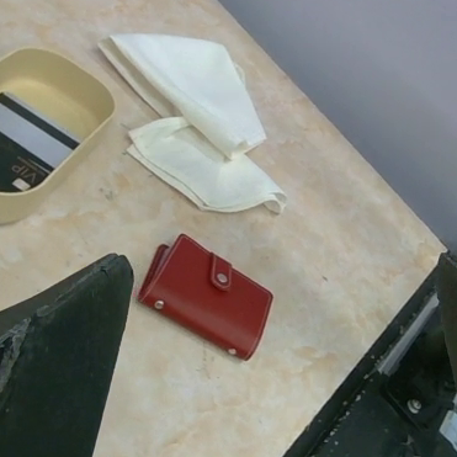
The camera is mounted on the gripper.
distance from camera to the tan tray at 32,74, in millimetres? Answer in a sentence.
The depth of the tan tray at 32,74 is 502 mm.
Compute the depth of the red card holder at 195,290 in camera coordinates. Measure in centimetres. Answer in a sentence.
The red card holder at 195,290 is at a depth of 44.5 cm.
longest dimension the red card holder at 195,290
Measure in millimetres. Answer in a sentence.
The overall length of the red card holder at 195,290 works out to 111 mm.
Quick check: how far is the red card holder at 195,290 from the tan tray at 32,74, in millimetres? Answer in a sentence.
The distance from the red card holder at 195,290 to the tan tray at 32,74 is 260 mm.
